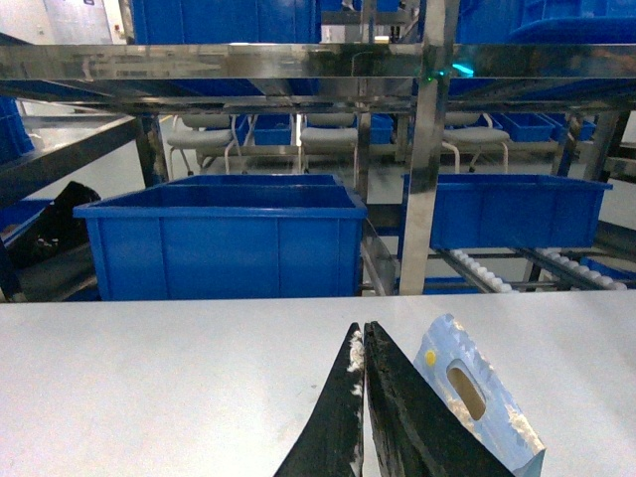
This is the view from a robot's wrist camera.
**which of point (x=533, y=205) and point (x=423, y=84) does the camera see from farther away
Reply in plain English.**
Checking point (x=533, y=205) against point (x=423, y=84), the farther from the camera turns out to be point (x=533, y=205).

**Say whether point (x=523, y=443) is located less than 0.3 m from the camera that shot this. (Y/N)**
Y

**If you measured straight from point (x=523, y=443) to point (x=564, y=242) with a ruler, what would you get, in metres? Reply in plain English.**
Measured point to point, point (x=523, y=443) and point (x=564, y=242) are 0.968 m apart.

